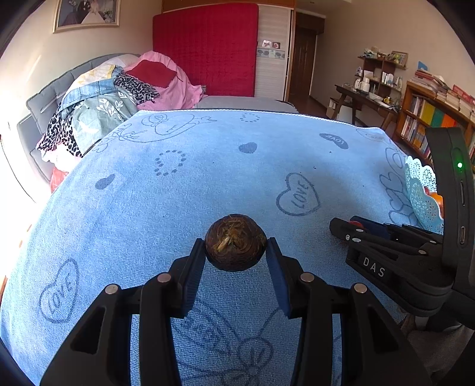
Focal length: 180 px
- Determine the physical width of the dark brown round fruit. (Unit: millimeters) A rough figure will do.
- roughly 39mm
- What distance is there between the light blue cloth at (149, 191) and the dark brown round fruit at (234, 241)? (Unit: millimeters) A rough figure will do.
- roughly 154mm
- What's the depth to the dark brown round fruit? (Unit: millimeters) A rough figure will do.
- roughly 107mm
